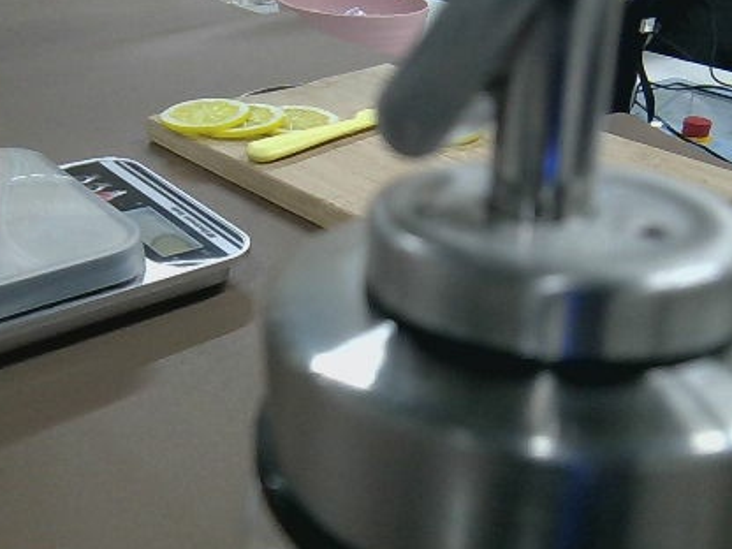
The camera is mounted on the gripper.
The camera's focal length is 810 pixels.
Estimate the distance between the camera and the spot at pixel 319,386.
A. 147 mm
B. 234 mm
B.
Estimate the distance between the camera and the spot at pixel 250,264.
A. 419 mm
B. 45 mm
C. 95 mm
D. 199 mm
A.
Estimate the distance between the camera and the spot at pixel 581,477.
A. 149 mm
B. 216 mm
B.
